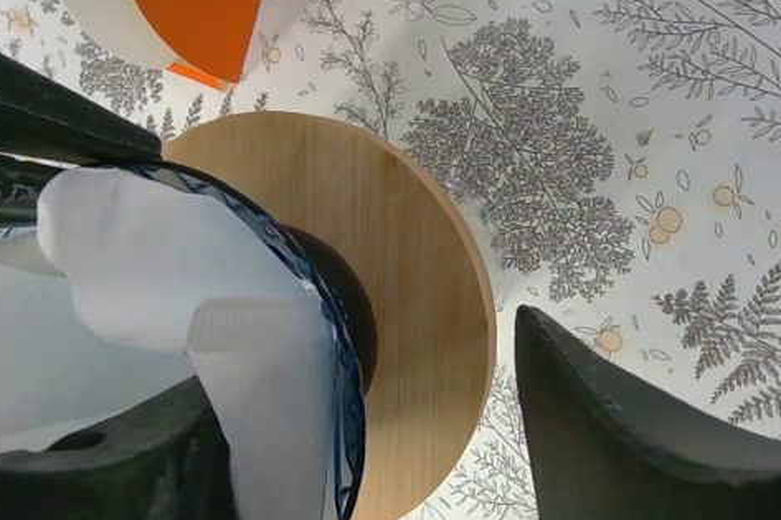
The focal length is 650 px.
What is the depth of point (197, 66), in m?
0.301
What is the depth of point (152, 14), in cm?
26.6
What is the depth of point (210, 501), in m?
0.079
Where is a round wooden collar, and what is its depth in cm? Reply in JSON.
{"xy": [324, 175], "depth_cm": 16.5}
